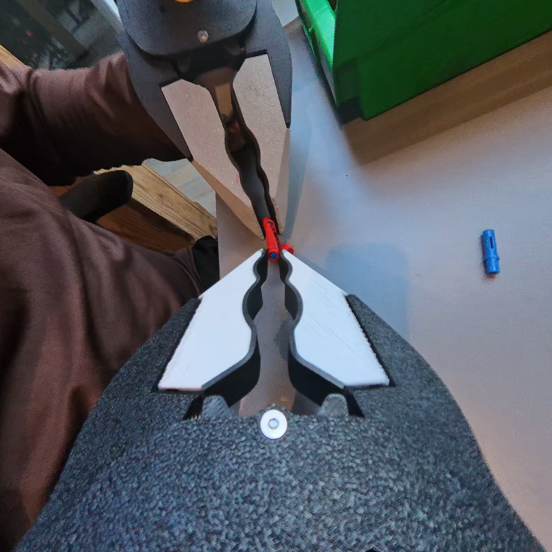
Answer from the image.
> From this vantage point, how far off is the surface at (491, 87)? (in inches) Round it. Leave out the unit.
6
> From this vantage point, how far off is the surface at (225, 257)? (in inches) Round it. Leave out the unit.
8
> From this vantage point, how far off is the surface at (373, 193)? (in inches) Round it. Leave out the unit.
6
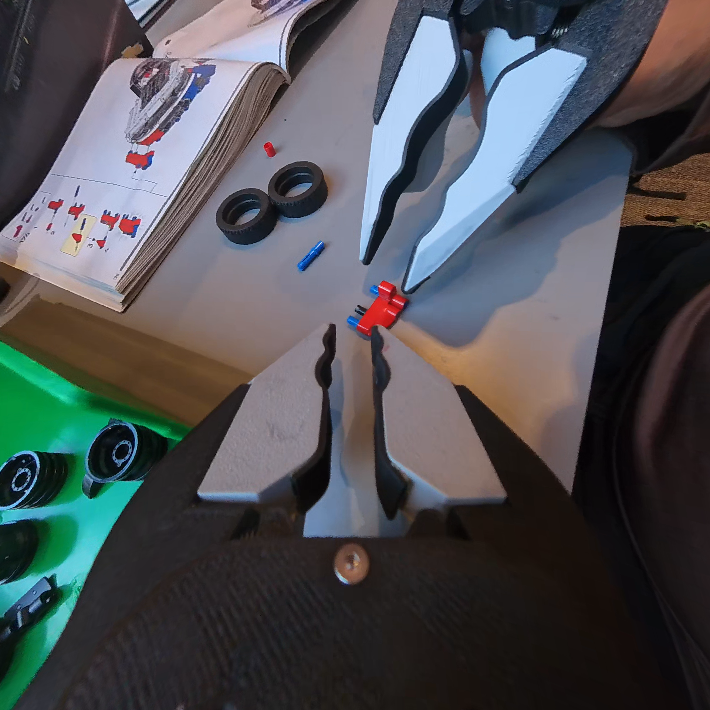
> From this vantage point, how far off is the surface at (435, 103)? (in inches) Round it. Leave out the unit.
5
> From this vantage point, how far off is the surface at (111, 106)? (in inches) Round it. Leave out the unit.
11
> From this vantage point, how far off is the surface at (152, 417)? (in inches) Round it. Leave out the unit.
3
